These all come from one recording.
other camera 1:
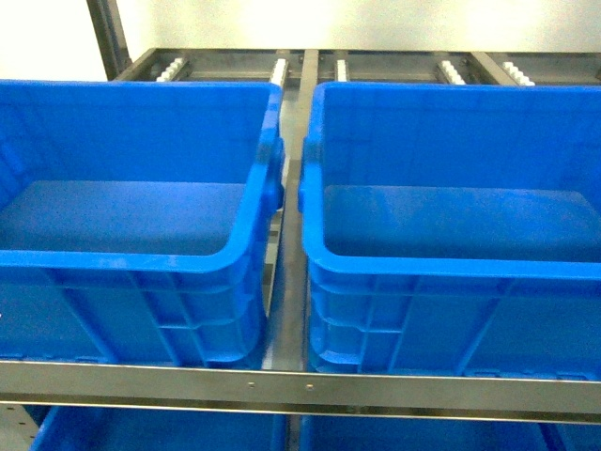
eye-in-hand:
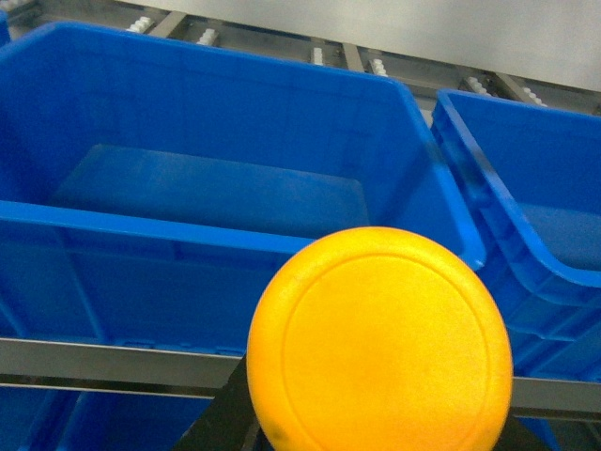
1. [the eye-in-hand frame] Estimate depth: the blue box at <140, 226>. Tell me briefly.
227 millimeters from the camera.
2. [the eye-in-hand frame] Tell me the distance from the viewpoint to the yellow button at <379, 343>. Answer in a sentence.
The yellow button at <379, 343> sits about 64 millimeters away.
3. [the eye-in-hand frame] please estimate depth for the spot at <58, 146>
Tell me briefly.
Looks like 461 millimeters.
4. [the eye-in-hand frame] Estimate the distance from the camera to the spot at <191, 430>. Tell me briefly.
Looks like 62 millimeters.
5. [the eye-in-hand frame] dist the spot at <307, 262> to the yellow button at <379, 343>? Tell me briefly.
Close to 18 millimeters.
